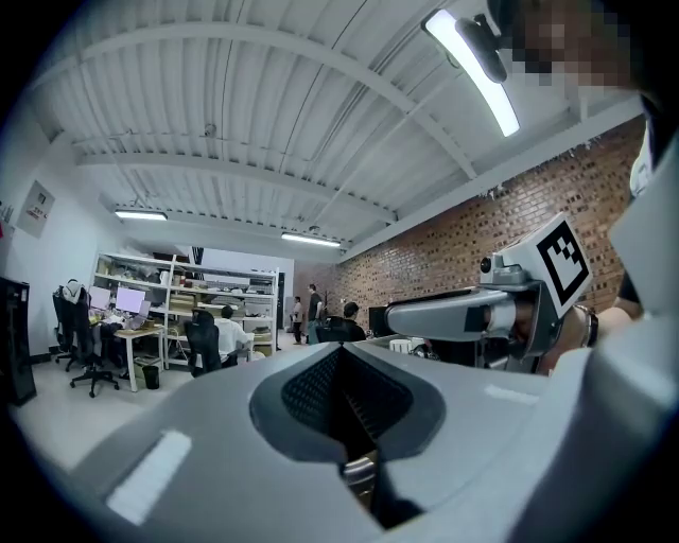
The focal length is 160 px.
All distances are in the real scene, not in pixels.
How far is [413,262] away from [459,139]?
7.043 feet

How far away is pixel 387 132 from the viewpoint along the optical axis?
1.668 metres

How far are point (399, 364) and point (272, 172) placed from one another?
2856mm

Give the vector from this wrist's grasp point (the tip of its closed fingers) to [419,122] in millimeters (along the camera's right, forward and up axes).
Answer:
(910, 1302, 1617)

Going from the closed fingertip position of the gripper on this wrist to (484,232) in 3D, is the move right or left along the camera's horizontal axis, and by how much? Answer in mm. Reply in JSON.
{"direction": "right", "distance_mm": 2104}

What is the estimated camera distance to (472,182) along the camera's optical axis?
80.65 inches

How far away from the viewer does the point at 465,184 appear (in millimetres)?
2155

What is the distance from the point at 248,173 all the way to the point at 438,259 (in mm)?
3322

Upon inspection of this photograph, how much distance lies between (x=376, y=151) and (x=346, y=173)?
0.608 m

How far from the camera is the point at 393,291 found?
300.6cm

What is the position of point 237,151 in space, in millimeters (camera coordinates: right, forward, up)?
(-1477, 1813, 1525)

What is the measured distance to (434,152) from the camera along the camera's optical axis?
1.957 m

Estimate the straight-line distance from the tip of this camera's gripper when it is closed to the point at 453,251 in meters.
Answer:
2.778

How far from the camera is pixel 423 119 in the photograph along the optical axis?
1.372 meters

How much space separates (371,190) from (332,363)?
3111mm

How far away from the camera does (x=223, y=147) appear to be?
1.704 meters

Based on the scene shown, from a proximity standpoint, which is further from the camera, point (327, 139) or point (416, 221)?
point (416, 221)

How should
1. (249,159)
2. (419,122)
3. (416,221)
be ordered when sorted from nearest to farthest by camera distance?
(419,122) → (249,159) → (416,221)

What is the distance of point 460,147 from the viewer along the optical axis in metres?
1.750

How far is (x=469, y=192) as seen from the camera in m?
2.099

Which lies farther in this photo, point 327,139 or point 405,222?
point 405,222

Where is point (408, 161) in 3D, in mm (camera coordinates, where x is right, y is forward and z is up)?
(1076, 2184, 1500)

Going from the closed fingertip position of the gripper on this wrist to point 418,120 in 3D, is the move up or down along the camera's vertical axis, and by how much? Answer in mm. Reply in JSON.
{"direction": "up", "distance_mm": 1628}

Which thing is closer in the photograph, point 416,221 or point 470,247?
point 470,247

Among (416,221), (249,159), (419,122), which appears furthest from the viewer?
(416,221)

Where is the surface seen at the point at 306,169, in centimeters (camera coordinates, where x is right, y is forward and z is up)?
(-53.9, 232.0, 139.5)

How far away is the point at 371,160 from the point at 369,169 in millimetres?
175
